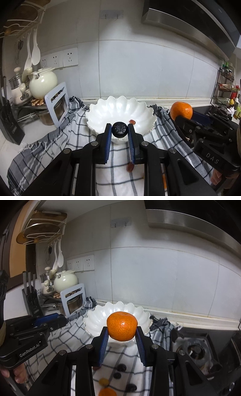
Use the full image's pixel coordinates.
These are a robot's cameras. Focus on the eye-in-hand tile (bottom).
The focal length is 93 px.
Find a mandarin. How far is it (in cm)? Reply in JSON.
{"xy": [122, 325], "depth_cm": 10.5}
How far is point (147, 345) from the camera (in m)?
0.08
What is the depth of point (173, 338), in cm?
27.8
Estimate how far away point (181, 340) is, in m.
0.26
